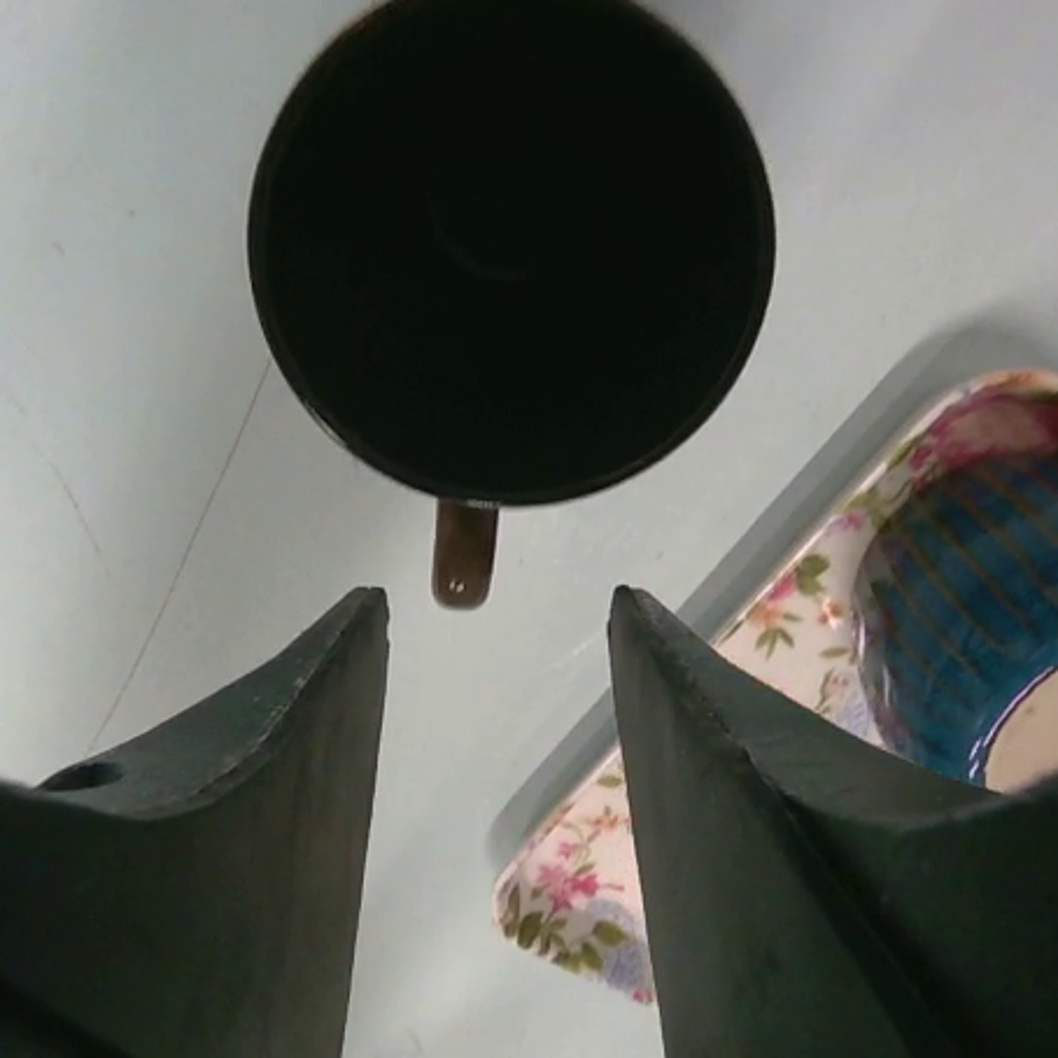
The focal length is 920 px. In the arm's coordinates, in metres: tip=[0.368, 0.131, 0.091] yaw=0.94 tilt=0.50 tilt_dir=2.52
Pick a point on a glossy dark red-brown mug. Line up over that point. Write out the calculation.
Glossy dark red-brown mug: pixel (511, 231)
Where the gripper would land: (497, 592)
Error right in the picture: about 0.002 m
Error up in the picture: about 0.053 m
Picture right, in the arm's axes = (cos(yaw), sin(yaw)) = (cos(0.94), sin(0.94)) = (0.590, 0.808)
Picture up, in the arm's axes = (-sin(yaw), cos(yaw)) = (-0.808, 0.590)
Move = error right * picture right + error up * picture up = 0.002 * (0.590, 0.808) + 0.053 * (-0.808, 0.590) = (-0.042, 0.033) m
New position = tip + move = (0.368, 0.131) + (-0.042, 0.033) = (0.326, 0.164) m
Length of the move = sqrt((-0.042)^2 + 0.033^2) = 0.053 m
Already lined up (within 0.02 m)? 0.053 >= 0.02, so no
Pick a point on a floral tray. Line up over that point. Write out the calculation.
Floral tray: pixel (569, 905)
Where the gripper would land: (497, 592)
Error right in the picture: about 0.020 m
Error up in the picture: about -0.149 m
Picture right, in the arm's axes = (cos(yaw), sin(yaw)) = (cos(0.94), sin(0.94)) = (0.590, 0.808)
Picture up, in the arm's axes = (-sin(yaw), cos(yaw)) = (-0.808, 0.590)
Move = error right * picture right + error up * picture up = 0.020 * (0.590, 0.808) + (-0.149) * (-0.808, 0.590) = (0.132, -0.072) m
New position = tip + move = (0.368, 0.131) + (0.132, -0.072) = (0.500, 0.059) m
Length of the move = sqrt(0.132^2 + (-0.072)^2) = 0.150 m
Already lined up (within 0.02 m)? 0.150 >= 0.02, so no
